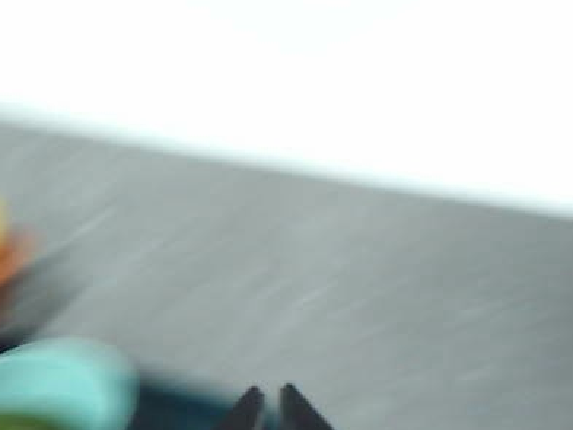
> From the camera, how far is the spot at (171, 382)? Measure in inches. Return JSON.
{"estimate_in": 19.1}
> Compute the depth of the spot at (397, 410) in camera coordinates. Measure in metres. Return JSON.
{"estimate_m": 0.467}
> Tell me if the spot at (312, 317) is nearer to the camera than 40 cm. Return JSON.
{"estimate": false}
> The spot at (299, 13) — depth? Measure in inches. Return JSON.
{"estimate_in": 27.6}
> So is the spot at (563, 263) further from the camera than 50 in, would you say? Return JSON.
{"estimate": false}
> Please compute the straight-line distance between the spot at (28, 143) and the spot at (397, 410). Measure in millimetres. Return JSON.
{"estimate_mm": 602}
